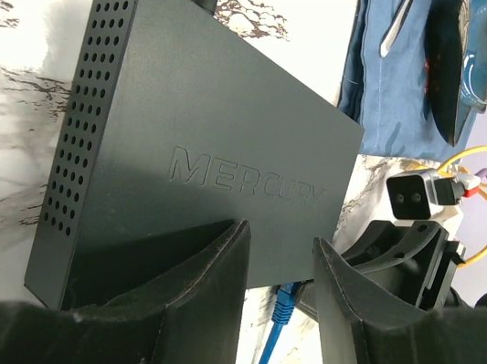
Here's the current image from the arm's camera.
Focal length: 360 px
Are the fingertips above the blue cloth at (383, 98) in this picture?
No.
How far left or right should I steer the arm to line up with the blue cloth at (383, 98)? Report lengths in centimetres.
Roughly 7.8 centimeters to the right.
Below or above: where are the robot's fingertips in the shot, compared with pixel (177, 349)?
The robot's fingertips appear above pixel (177, 349) in the shot.
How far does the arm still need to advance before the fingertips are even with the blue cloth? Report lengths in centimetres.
Looks like 15.3 centimeters.
